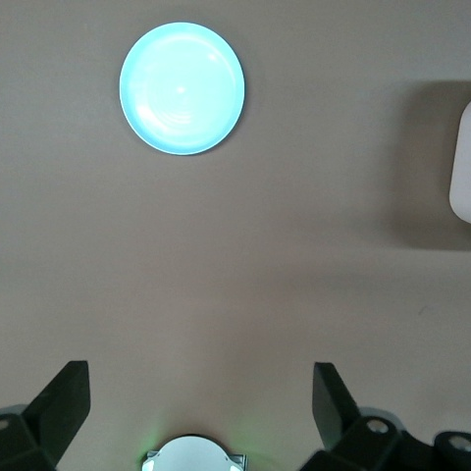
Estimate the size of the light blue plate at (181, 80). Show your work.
Actual size ≈ 18.5 cm
Edge pixels: (182, 23), (182, 154)
Apparent size = 154 − 23 = 131 px
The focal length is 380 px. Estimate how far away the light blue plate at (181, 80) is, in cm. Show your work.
Depth = focal length × actual size ÷ apparent size = 380 × 18.5 ÷ 131 = 53.7 cm
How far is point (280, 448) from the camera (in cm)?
70.9
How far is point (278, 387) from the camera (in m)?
0.680
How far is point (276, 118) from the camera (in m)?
0.580
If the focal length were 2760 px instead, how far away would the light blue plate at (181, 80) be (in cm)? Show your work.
Depth = focal length × actual size ÷ apparent size = 2760 × 18.5 ÷ 131 = 389.8 cm
